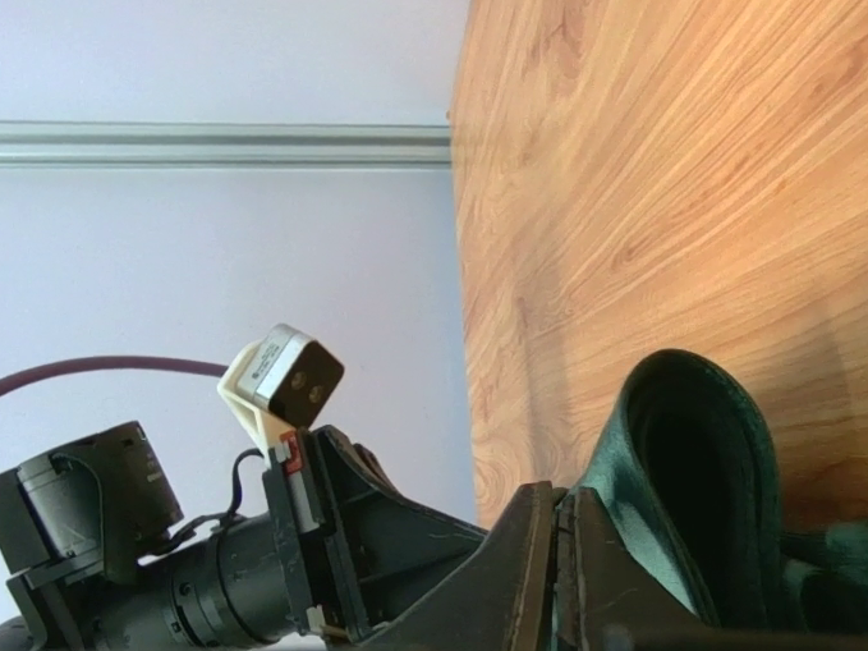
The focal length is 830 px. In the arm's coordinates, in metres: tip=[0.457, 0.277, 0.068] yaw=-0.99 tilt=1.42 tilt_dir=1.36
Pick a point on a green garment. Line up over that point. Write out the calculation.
Green garment: pixel (680, 476)
Spot straight below the gripper: (692, 501)
Offset right in the picture: about -0.002 m
Offset up in the picture: about 0.005 m
Picture right, in the arm's axes = (cos(yaw), sin(yaw)) = (cos(-0.99), sin(-0.99)) = (0.549, -0.836)
Picture up, in the arm's axes = (-sin(yaw), cos(yaw)) = (0.836, 0.549)
Move = offset right * picture right + offset up * picture up = -0.002 * (0.549, -0.836) + 0.005 * (0.836, 0.549) = (0.003, 0.004) m
Goal = tip + move = (0.457, 0.277) + (0.003, 0.004) = (0.460, 0.281) m
Length of the move = sqrt(0.003^2 + 0.004^2) = 0.005 m
Lined up to begin with (within 0.02 m)? 0.005 < 0.02, so yes
